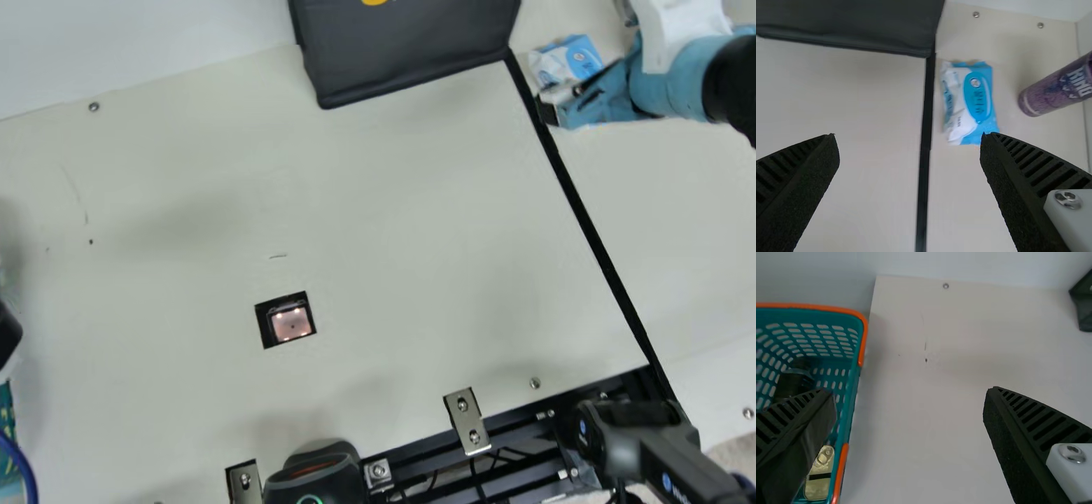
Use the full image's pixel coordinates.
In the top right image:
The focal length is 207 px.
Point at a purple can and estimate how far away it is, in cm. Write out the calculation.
Location: (1055, 87)
Edges: (1052, 73), (1070, 105)
Apparent span = sqrt((1070 - 1052)^2 + (105 - 73)^2) = 37 px
Actual span: about 5.2 cm
Distance = focal length * actual span / apparent span = 207 * 5.2 / 37 = 29.1 cm
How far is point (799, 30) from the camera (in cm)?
33.1
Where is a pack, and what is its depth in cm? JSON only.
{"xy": [968, 102], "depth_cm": 31.0}
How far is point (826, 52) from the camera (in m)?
0.35
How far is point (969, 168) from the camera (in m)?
0.35
